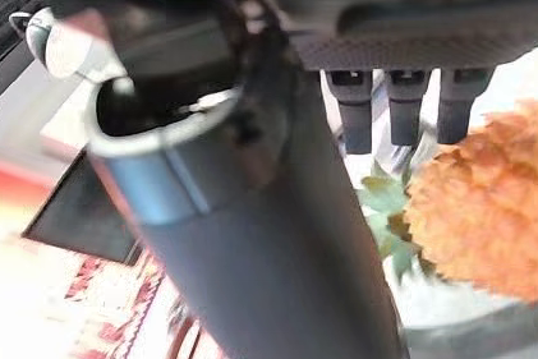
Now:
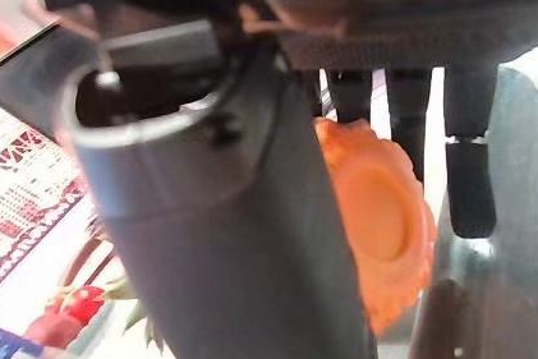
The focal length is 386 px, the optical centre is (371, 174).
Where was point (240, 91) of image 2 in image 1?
on the gripper
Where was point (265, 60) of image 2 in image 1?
on the gripper
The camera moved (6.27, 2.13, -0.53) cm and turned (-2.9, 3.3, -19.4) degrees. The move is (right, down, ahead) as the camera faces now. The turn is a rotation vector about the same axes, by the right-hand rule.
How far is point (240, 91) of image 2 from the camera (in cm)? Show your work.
Same point in image 1: it moves with the camera, so can't triangulate
Depth by eye: about 5.1 cm
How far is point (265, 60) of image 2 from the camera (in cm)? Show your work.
Same point in image 1: it moves with the camera, so can't triangulate
Depth by eye: about 5.4 cm
